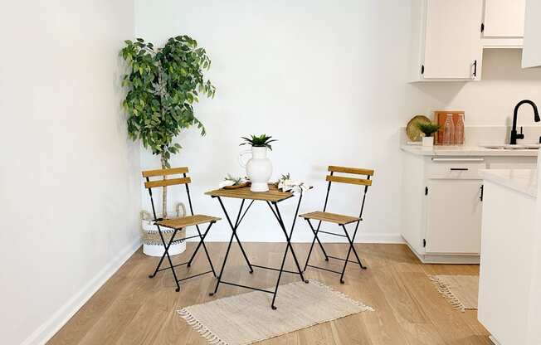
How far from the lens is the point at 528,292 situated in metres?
2.41

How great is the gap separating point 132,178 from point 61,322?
6.07ft

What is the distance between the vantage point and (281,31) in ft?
16.0

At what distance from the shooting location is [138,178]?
4.98 m

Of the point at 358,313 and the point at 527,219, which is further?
the point at 358,313

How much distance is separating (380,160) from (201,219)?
1.98 metres

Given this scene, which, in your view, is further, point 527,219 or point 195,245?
point 195,245

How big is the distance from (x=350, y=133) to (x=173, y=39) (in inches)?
74.3

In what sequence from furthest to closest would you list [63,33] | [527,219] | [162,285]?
[162,285], [63,33], [527,219]

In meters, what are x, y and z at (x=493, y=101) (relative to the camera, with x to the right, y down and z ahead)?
(2.12, -0.67, 4.86)

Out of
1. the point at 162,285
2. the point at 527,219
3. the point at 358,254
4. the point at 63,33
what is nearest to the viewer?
the point at 527,219

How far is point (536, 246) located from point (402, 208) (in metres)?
2.69

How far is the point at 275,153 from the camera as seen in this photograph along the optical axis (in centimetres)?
502

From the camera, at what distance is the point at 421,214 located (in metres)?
4.41

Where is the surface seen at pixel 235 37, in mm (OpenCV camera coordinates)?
(-337, -1289, 4895)

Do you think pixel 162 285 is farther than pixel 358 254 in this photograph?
No

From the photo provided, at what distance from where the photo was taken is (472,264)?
14.4 ft

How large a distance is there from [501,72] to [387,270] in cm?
222

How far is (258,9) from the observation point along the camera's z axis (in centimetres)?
486

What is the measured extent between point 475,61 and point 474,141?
78 cm

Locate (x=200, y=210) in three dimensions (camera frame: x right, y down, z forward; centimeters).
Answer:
(-70, 38, 509)

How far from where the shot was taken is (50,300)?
3033 mm

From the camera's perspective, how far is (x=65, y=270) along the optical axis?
325cm
